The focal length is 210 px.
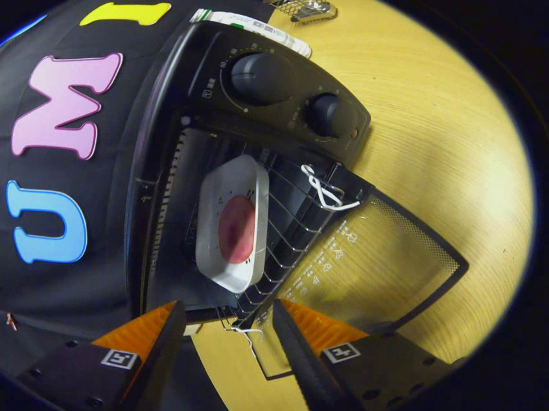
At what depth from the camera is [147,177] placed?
103mm

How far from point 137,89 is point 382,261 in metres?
0.66

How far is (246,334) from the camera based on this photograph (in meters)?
0.29

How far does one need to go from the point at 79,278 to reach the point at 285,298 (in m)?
0.76

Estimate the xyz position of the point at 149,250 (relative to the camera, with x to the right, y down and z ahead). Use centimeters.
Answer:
(-9.0, 3.8, 13.2)

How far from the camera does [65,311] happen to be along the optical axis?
16.31 inches

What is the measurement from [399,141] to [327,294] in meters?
0.20

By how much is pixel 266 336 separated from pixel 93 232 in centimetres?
60.8

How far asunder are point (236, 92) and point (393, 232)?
17.5 cm

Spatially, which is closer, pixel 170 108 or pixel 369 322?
pixel 170 108

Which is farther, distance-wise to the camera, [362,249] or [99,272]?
[99,272]

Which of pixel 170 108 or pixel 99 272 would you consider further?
pixel 99 272

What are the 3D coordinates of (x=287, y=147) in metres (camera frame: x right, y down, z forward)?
(0.010, -0.045, 0.142)

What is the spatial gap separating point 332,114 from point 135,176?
132mm

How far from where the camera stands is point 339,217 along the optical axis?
22.0 cm

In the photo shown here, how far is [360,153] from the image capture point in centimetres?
21.4

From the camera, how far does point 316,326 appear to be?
0.326 feet

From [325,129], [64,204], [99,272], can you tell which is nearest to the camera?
[325,129]

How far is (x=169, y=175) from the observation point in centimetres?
11.3

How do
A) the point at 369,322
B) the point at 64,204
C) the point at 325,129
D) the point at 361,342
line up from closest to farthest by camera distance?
the point at 361,342, the point at 325,129, the point at 369,322, the point at 64,204

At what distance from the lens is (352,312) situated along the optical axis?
0.598ft

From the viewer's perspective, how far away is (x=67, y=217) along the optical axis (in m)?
0.41

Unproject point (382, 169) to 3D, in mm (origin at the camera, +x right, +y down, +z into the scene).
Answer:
(112, -42, 194)
